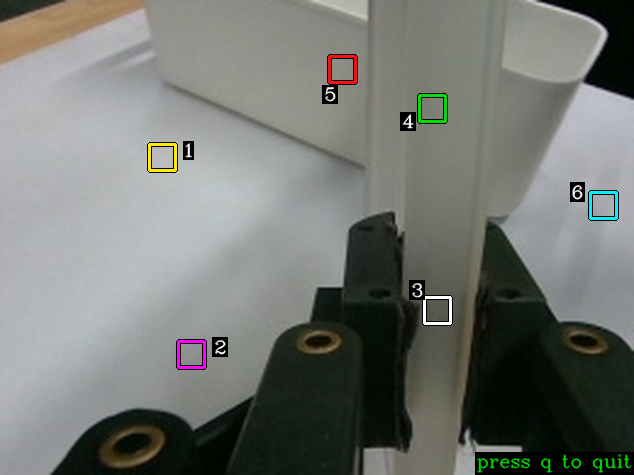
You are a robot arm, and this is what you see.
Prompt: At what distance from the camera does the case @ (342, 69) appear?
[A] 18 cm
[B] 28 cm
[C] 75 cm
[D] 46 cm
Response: [B]

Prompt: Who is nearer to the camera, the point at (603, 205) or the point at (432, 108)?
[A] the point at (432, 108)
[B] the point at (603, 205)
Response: [A]

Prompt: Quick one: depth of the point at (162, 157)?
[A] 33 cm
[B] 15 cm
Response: [A]

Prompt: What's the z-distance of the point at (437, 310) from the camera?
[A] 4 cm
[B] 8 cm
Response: [B]

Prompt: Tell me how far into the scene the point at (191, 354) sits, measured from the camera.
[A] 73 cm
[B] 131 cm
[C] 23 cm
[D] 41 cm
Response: [C]

